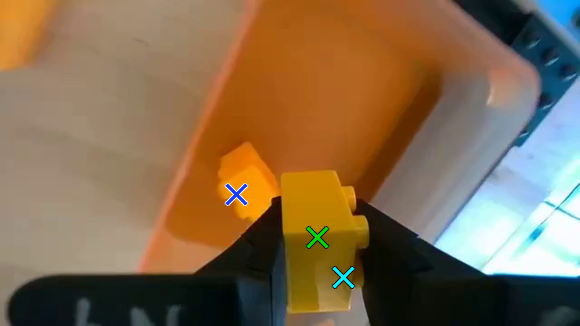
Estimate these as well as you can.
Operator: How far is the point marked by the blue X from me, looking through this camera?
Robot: 6.4 in
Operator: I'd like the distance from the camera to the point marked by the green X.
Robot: 2.9 in
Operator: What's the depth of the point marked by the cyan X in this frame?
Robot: 3.1 in
